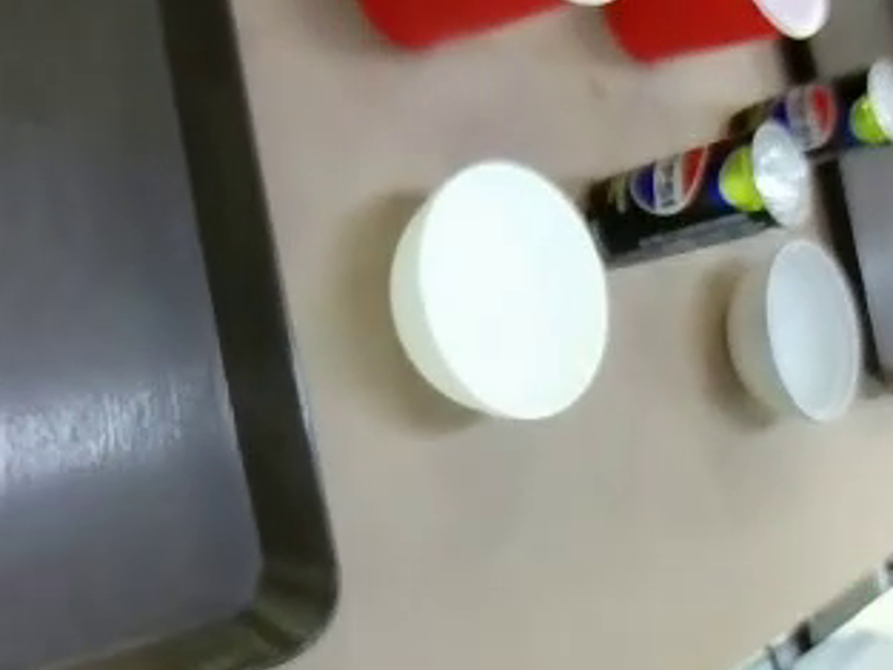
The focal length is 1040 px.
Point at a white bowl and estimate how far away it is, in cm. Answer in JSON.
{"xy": [500, 275], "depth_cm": 44.2}
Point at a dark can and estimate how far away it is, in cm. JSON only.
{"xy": [728, 189], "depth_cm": 47.6}
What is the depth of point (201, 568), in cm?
38.4
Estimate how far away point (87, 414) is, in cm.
35.9
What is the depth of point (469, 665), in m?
0.466
